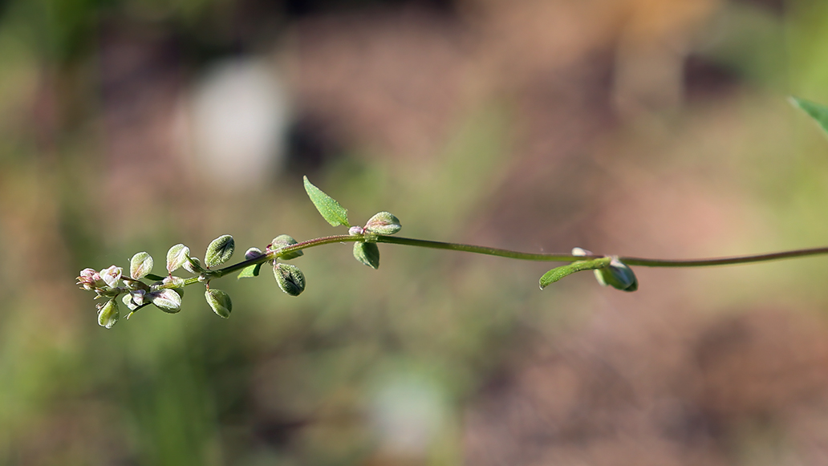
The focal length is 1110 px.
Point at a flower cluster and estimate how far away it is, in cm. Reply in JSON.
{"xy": [175, 286], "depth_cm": 13.0}
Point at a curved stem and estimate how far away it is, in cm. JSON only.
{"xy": [665, 264], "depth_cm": 12.6}
